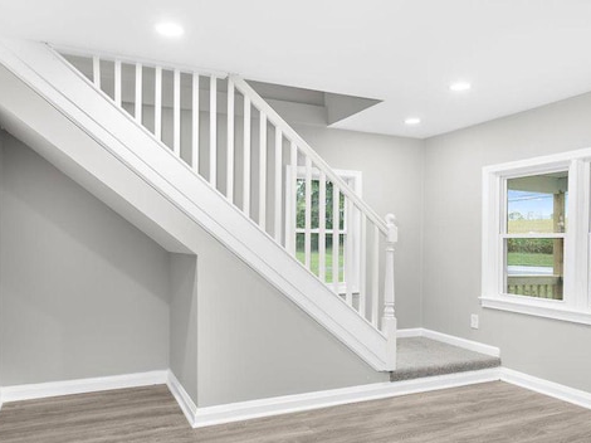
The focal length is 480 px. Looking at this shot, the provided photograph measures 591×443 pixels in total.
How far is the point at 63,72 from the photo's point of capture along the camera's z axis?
113 inches

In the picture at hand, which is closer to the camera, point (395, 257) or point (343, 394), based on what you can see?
point (343, 394)

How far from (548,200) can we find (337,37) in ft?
8.28

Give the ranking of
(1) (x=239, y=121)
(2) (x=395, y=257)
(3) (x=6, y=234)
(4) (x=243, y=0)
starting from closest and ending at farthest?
1. (4) (x=243, y=0)
2. (3) (x=6, y=234)
3. (1) (x=239, y=121)
4. (2) (x=395, y=257)

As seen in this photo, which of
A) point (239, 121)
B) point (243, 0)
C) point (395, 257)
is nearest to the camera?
point (243, 0)

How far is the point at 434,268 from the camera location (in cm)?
508

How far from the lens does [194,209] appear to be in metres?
3.14

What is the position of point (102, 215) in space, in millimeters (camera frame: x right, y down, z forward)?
(-1553, -41, 3816)

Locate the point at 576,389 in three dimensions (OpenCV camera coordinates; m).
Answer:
(2.17, 1.30, 3.65)

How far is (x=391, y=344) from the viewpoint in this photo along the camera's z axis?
12.4 ft

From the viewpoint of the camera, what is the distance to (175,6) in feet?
8.12

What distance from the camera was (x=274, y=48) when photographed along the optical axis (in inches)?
117

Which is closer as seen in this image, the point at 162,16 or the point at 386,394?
the point at 162,16

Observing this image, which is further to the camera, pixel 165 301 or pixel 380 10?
pixel 165 301

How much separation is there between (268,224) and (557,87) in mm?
2576

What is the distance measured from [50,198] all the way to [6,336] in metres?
1.09

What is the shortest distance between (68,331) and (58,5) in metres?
2.37

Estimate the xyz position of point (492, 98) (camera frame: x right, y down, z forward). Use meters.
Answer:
(1.56, -0.96, 3.88)

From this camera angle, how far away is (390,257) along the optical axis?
3.84 m

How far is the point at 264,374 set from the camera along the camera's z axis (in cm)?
332

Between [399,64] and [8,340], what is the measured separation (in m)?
3.43

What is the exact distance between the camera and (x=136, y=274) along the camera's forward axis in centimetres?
392

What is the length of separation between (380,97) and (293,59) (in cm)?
100
